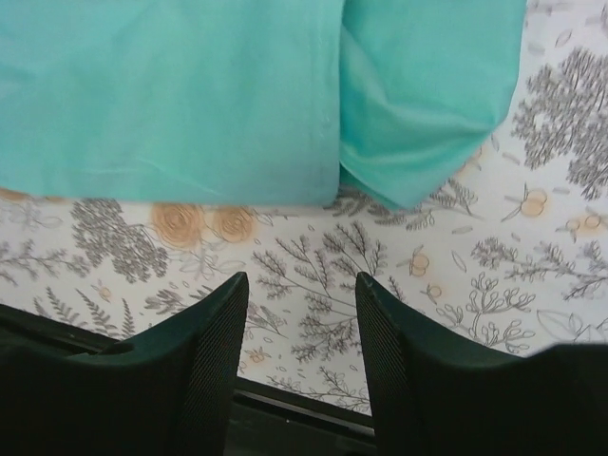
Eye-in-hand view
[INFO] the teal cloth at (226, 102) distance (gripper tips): 11.3 centimeters
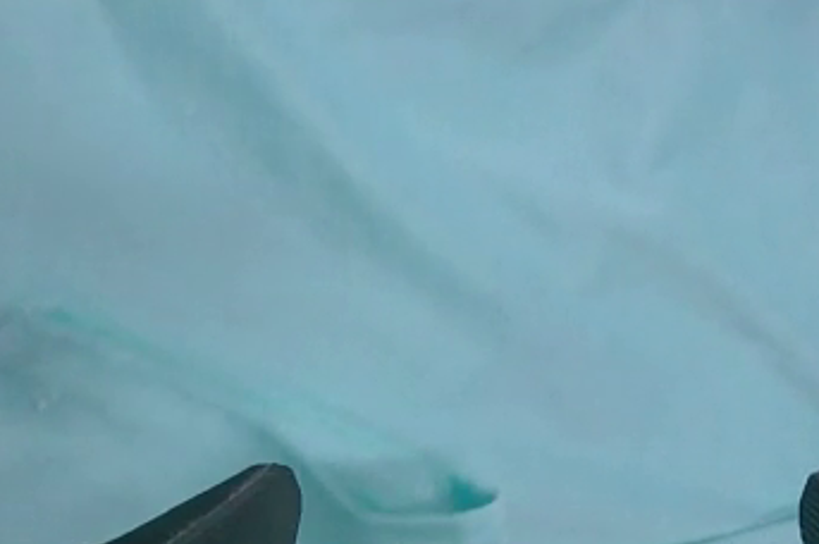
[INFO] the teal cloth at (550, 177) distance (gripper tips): 16.7 centimeters
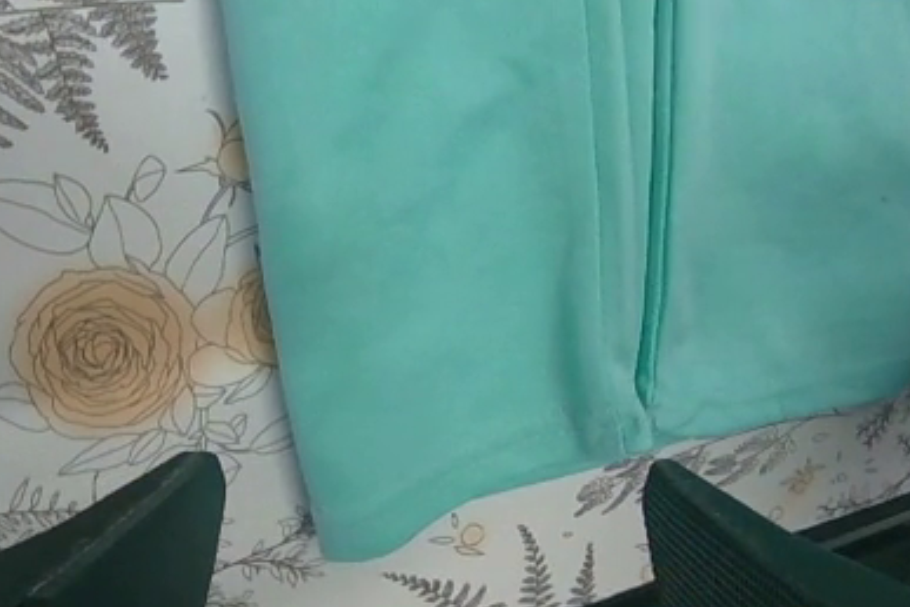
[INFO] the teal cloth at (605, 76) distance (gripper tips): 12.9 centimeters
